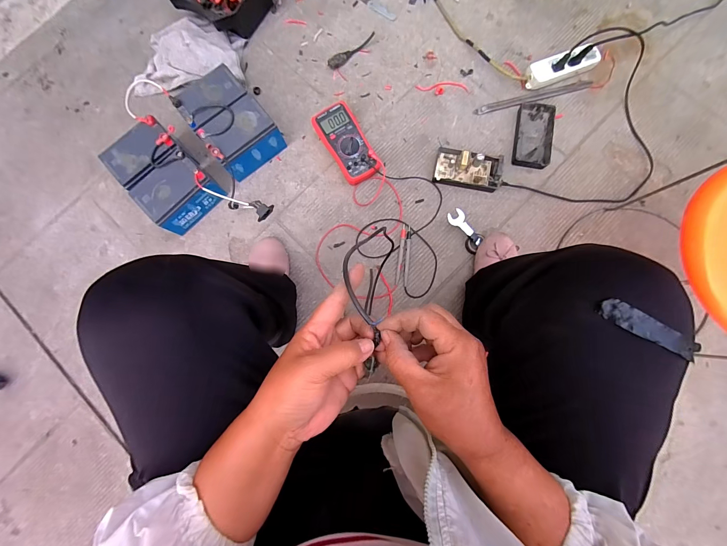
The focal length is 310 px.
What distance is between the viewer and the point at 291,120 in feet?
2.581

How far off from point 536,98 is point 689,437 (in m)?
0.813

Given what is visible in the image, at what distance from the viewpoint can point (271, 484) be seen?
25.3 cm

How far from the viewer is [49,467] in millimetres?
675

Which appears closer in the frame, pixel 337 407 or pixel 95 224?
pixel 337 407

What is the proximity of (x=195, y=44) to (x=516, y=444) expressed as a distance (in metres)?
0.998

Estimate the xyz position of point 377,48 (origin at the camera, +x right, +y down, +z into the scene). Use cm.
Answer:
(3.5, -57.8, 80.1)

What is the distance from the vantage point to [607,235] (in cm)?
70.2

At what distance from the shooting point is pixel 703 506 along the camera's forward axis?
61.8cm

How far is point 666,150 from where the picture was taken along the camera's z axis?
0.729 m

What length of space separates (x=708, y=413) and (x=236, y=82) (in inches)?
48.18

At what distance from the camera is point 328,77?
0.799 m

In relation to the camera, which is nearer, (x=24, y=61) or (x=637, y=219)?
(x=637, y=219)

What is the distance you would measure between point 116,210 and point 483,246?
2.893ft

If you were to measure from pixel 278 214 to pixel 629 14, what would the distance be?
1011mm

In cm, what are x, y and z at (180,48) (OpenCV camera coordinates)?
(-43.9, -53.7, 74.4)

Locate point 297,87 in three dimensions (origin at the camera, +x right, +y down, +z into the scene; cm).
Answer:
(-17.1, -47.5, 79.8)

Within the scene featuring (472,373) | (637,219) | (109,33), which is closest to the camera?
(472,373)

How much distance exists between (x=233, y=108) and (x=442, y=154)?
48.5cm

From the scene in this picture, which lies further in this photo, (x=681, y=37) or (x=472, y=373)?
(x=681, y=37)

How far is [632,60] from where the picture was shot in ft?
2.465

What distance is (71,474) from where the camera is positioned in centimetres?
66.4

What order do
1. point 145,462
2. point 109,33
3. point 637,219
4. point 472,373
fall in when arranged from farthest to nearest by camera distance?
point 109,33
point 637,219
point 145,462
point 472,373
